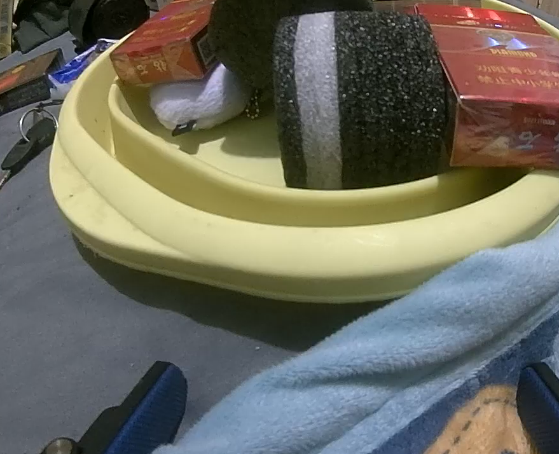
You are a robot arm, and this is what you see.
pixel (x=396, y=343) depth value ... 0.080 m
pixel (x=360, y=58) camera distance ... 0.101 m
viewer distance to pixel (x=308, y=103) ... 0.105 m
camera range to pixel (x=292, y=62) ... 0.105 m
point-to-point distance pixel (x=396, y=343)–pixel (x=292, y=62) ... 0.080 m
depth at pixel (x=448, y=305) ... 0.081 m
